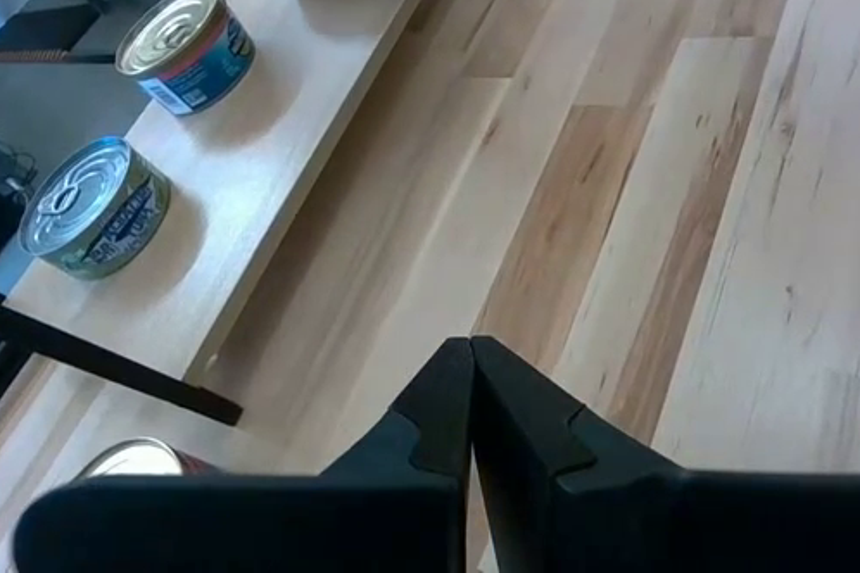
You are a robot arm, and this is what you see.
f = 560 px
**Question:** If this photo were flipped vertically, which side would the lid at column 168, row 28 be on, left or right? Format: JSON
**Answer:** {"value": "left"}

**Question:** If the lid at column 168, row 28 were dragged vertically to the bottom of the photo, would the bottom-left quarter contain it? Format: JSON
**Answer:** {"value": "yes"}

